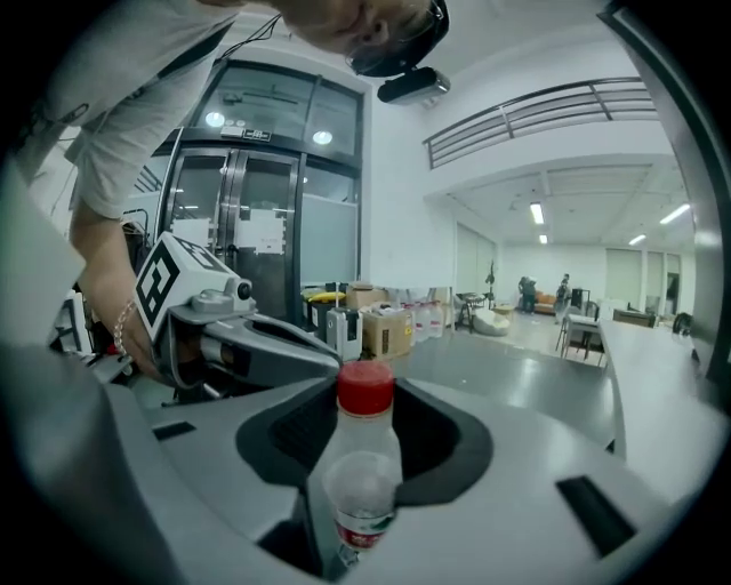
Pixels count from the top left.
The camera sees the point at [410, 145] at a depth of 2.62 meters.
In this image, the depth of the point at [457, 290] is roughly 4.09 meters.
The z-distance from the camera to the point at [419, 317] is 2.28 meters.
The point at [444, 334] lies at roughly 2.62 meters from the camera.
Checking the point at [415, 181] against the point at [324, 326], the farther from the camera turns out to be the point at [415, 181].
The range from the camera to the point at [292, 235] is 2.03 meters.
